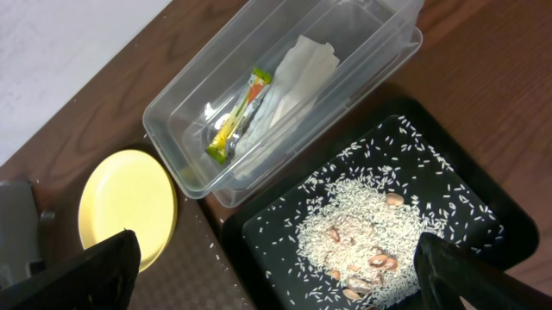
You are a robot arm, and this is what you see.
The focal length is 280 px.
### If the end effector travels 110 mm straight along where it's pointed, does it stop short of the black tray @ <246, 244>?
Yes

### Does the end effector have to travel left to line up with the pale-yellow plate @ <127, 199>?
Yes

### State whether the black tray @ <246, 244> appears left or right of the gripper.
Confirmed: left.

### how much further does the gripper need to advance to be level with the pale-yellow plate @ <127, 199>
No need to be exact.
Looks like 29 cm.

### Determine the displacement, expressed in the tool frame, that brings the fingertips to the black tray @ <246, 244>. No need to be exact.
In the end effector's frame, the offset from the fingertips to the black tray @ <246, 244> is 4 cm to the left, 19 cm down and 21 cm forward.

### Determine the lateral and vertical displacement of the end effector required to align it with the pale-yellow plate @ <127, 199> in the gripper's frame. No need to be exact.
Go 23 cm to the left and 18 cm down.

